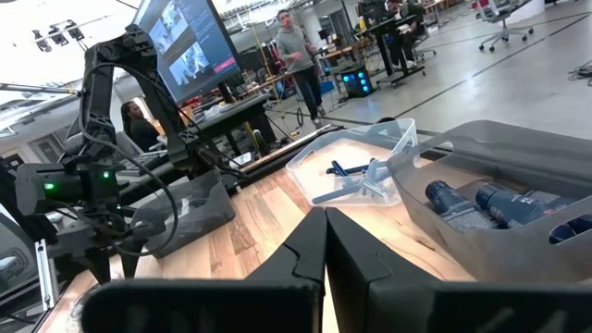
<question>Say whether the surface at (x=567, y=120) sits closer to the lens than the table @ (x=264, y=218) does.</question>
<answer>No</answer>
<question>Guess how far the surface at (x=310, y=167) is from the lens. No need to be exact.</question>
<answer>69 cm</answer>
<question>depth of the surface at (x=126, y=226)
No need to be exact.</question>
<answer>51 cm</answer>
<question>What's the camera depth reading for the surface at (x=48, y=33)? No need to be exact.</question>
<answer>367 cm</answer>
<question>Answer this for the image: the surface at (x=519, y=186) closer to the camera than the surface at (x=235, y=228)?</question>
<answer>Yes</answer>
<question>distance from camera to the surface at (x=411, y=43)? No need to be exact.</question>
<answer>336 cm</answer>
